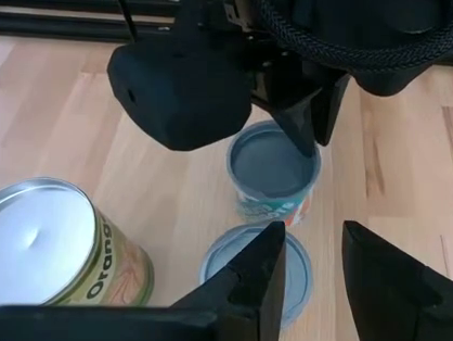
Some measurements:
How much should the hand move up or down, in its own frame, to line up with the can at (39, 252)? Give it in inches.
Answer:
down: 1.5
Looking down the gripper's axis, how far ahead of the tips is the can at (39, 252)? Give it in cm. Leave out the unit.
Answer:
5.0
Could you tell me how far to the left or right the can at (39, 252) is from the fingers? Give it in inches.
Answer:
left: 5.0
